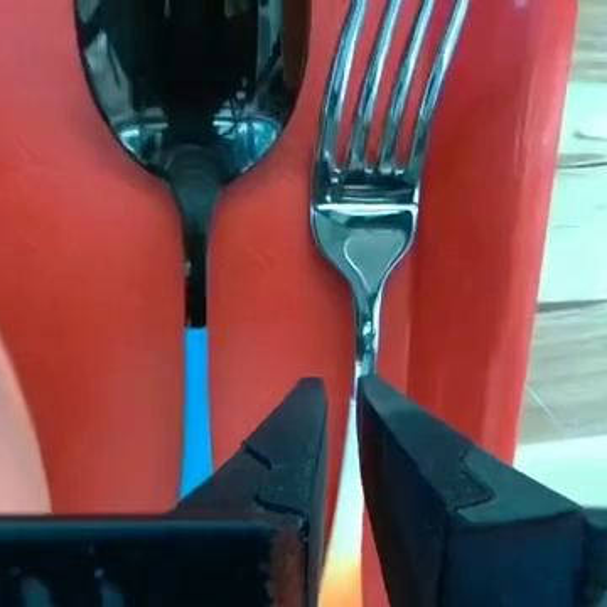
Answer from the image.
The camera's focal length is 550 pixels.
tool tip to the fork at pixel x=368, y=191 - 5 centimeters.
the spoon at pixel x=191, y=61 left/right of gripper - Left.
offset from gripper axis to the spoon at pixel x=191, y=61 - 3 centimeters to the left / 6 centimeters up.
